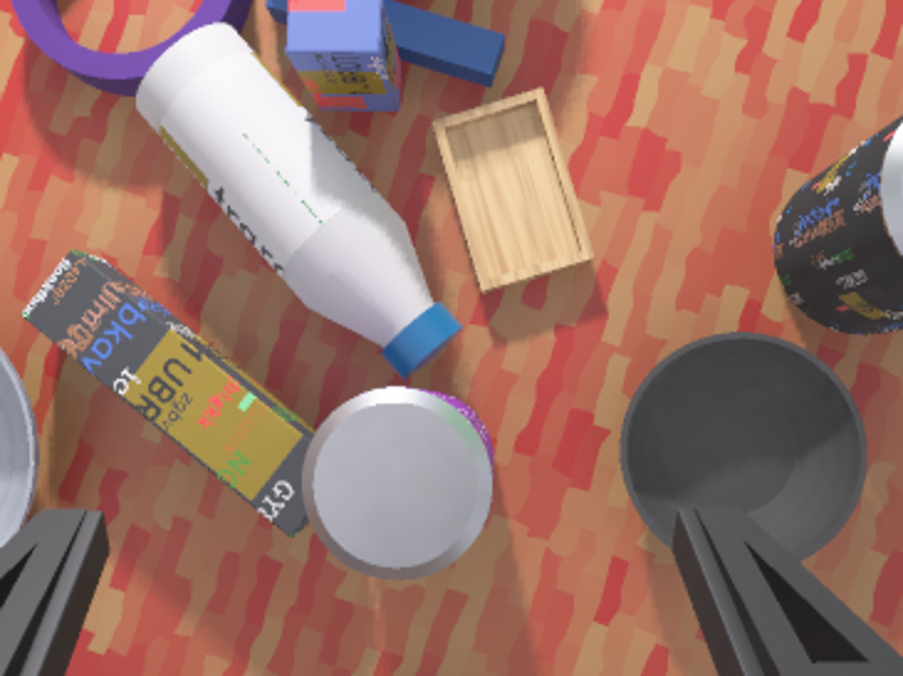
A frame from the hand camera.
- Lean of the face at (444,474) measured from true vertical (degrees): 90
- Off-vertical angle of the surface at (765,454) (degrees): 90
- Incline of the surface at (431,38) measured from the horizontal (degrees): 0
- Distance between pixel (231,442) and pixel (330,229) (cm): 8.7
